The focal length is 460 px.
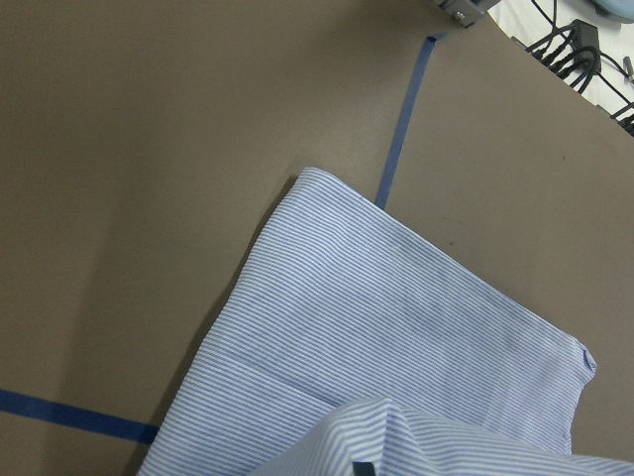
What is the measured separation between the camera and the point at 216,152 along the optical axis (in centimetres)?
29.3

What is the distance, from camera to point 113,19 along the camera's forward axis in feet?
0.898

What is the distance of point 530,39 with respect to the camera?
0.608 meters

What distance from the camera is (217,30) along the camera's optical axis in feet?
0.993

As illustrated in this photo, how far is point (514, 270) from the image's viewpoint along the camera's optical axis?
40.3cm

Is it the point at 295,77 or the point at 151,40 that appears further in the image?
the point at 295,77

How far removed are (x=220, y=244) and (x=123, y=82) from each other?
111mm

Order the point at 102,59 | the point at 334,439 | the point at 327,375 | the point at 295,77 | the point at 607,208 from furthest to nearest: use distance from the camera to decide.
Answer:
the point at 607,208
the point at 295,77
the point at 327,375
the point at 102,59
the point at 334,439

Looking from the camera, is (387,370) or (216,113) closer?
(216,113)

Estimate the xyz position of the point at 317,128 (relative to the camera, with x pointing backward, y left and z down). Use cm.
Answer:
(-32.9, 0.0, -8.0)

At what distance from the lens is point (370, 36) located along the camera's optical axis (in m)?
0.359

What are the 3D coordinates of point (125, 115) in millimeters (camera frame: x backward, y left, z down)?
(-271, 113, -74)

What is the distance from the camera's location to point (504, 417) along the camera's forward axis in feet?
1.189

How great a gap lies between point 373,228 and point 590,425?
0.985 ft

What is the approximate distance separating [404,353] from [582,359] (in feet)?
0.626

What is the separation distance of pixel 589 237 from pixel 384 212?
0.257m

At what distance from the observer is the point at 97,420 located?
24.5 centimetres

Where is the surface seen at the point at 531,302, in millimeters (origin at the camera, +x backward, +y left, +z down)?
(-409, -190, 55)

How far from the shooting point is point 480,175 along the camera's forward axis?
1.301 feet

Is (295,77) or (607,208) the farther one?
(607,208)

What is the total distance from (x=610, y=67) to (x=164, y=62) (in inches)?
27.12

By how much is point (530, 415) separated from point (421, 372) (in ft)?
0.373

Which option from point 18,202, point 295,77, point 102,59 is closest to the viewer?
point 18,202
